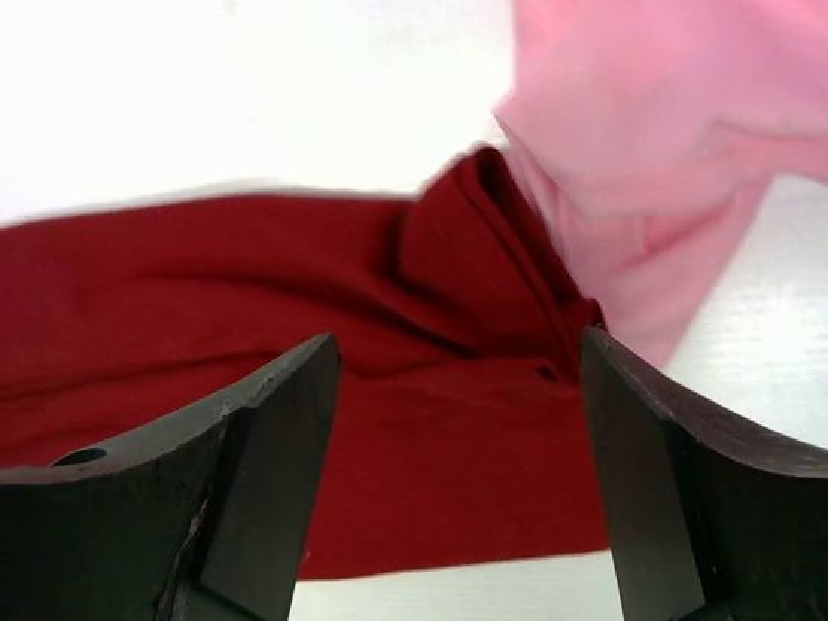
Drag the red cloth at pixel (140, 309) horizontally toward the nearest side edge of the frame. Which of its sides is at the front, left or right?
=> left
For someone facing the lens head-on, which arm, left or right, could reach the red cloth at pixel (140, 309) without crossing their body?
=> right
Is the pink t-shirt at pixel (709, 51) most distant from the left or right edge of the photo?
=> left
